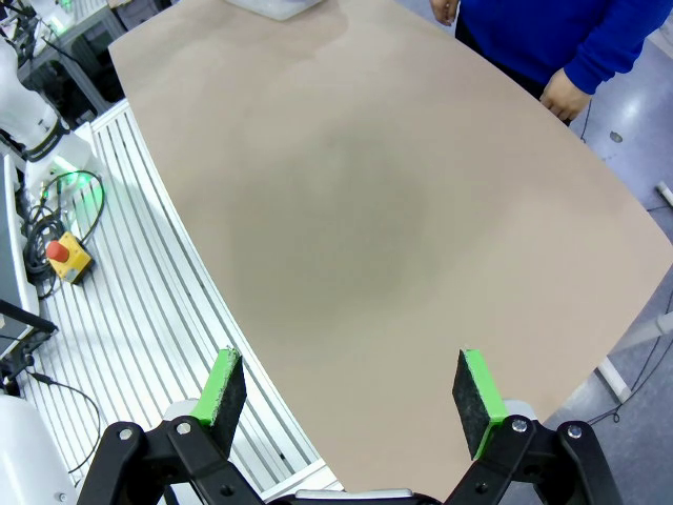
The nearer to the camera, of the spot at pixel (135, 225) and the spot at pixel (620, 52), is the spot at pixel (620, 52).
The vector from the spot at pixel (514, 97) to the spot at pixel (382, 427) has a length of 56.3 cm.
Of the spot at pixel (382, 427) and the spot at pixel (188, 129), the more distant from the viewpoint is the spot at pixel (188, 129).
The spot at pixel (445, 126) sits 55.2 cm from the camera.
The range from the camera to the spot at pixel (514, 97) is 56.8 cm.
The scene depth at the spot at pixel (220, 182) is 55.0 cm.
The vector from the spot at pixel (445, 126) to the spot at pixel (220, 182) has a length of 35.7 cm.
